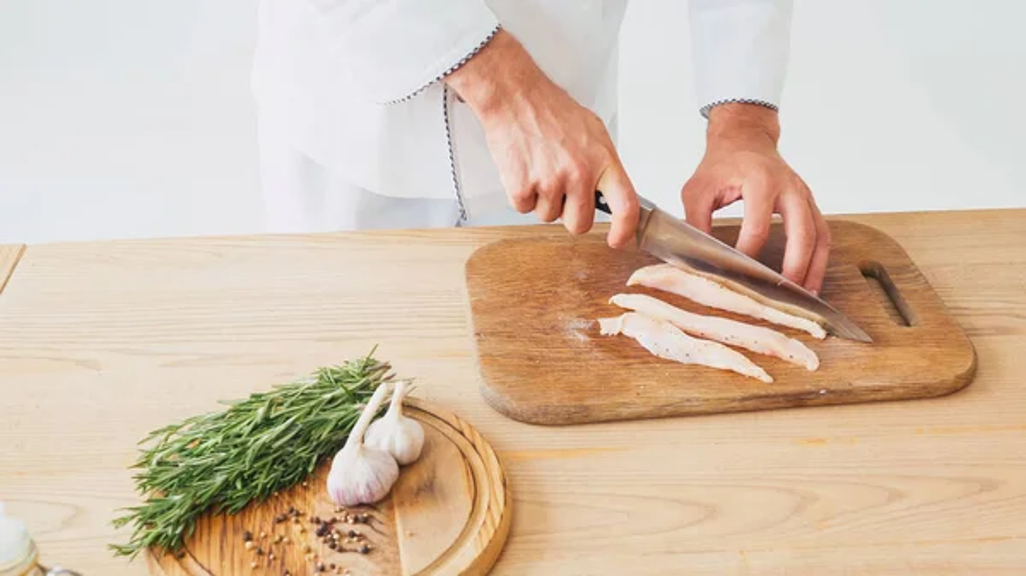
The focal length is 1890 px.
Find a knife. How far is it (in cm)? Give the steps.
Location: (732, 267)
Edge pixels: (595, 199), (869, 339)
Apparent size = √((869 - 595)² + (339 - 199)²) = 308 px
Actual size ≈ 23.3 cm
Distance from the camera = focal length × actual size / apparent size = 1890 × 23.3 / 308 = 143.0 cm
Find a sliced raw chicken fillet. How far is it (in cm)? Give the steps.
Location: (722, 330)
Edge pixels: (611, 298), (818, 359)
Apparent size = √((818 - 611)² + (359 - 298)²) = 216 px
Actual size ≈ 15.5 cm
Distance from the camera = focal length × actual size / apparent size = 1890 × 15.5 / 216 = 135.6 cm
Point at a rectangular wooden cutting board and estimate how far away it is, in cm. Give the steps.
Location: (643, 385)
Edge pixels: (476, 334), (972, 344)
Apparent size = √((972 - 476)² + (344 - 334)²) = 496 px
Actual size ≈ 35.5 cm
Distance from the camera = focal length × actual size / apparent size = 1890 × 35.5 / 496 = 135.3 cm
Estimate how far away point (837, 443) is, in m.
1.275
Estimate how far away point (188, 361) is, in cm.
132.8
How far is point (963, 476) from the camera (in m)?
1.245
